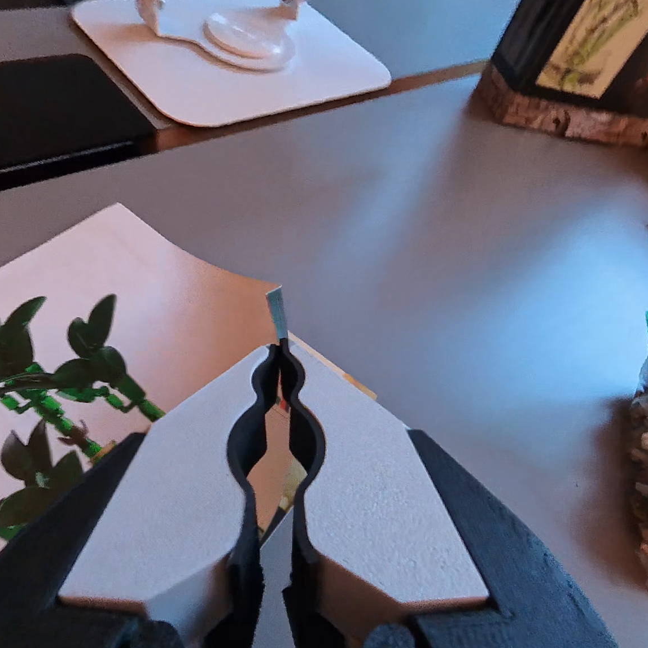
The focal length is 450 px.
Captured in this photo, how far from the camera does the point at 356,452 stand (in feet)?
0.290

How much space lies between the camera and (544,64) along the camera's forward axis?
1.374 ft

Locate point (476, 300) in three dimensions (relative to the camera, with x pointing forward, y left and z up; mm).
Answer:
(295, -91, 10)

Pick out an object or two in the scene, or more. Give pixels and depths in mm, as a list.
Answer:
- dark product box [621, 21]: 405 mm
- white document stand [234, 51]: 379 mm
- tabletop [445, 255]: 314 mm

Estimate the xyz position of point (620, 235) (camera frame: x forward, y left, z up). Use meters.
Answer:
(0.393, -0.227, 0.062)

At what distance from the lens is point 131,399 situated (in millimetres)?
187

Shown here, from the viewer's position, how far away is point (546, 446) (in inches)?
9.48

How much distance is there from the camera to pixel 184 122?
0.318 meters

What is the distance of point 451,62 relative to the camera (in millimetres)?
505

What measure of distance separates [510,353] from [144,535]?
24.9 cm

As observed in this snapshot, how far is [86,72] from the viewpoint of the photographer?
12.78 inches

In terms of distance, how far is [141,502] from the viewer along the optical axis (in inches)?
2.88
